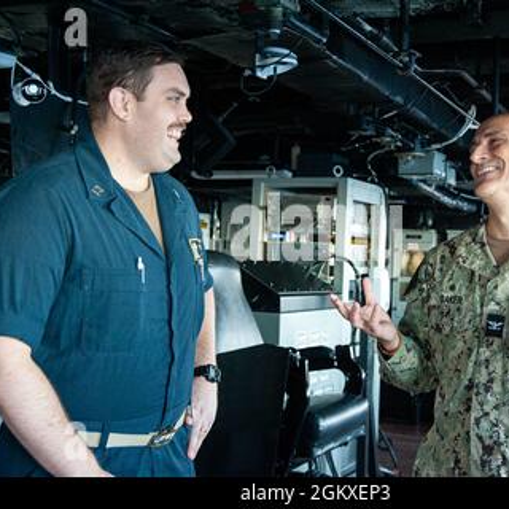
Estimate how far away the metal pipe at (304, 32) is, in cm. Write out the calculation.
Edge pixels: (287, 18), (325, 44)
Physical size ≈ 21.0 cm
Size in pixels = √((325 − 287)² + (44 − 18)²) = 46 px
Focal length ≈ 760 px
Depth = focal length × physical size / size in pixels = 760 × 21.0 / 46 = 347.0 cm
